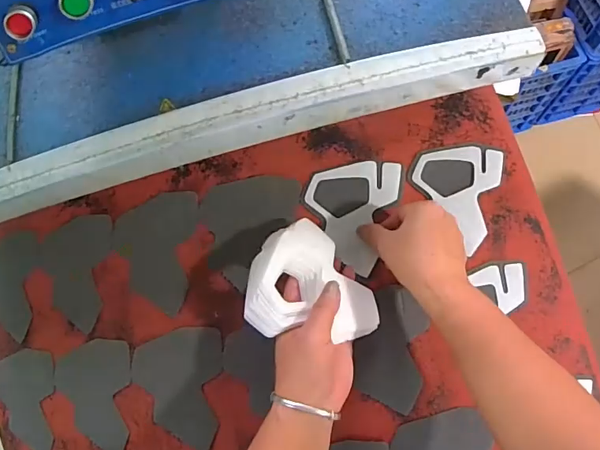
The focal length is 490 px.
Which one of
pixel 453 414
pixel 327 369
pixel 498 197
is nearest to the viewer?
pixel 327 369

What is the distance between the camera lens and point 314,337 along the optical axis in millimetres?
394

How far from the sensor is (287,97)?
40.0 centimetres

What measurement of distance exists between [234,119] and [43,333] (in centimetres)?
34.4

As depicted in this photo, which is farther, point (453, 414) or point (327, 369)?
point (453, 414)

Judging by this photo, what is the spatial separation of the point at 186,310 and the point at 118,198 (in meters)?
0.151

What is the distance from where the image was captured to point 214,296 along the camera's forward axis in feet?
1.631

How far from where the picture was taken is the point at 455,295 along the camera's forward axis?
361 mm

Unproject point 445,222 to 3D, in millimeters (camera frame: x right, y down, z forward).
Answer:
(128, -1, 418)

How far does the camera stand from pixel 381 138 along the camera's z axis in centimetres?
52.1

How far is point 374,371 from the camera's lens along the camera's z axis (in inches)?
18.44

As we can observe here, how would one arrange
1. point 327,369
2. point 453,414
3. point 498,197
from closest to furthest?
point 327,369
point 453,414
point 498,197

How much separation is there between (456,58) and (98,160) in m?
0.334

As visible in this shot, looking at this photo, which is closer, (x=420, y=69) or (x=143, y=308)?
(x=420, y=69)

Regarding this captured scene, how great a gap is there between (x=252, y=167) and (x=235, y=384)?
9.06 inches

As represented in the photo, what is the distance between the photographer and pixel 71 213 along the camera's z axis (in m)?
0.526

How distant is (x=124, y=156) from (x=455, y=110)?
1.186ft

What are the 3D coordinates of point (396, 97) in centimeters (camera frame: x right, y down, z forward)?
(8.5, -11.4, 41.7)

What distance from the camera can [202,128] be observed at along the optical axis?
404 mm

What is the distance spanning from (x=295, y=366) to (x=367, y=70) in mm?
256

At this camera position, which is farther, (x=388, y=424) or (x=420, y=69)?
(x=388, y=424)

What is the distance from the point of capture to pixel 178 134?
1.332ft

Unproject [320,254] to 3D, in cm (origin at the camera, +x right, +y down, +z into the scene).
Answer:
(1.9, 2.8, 45.9)
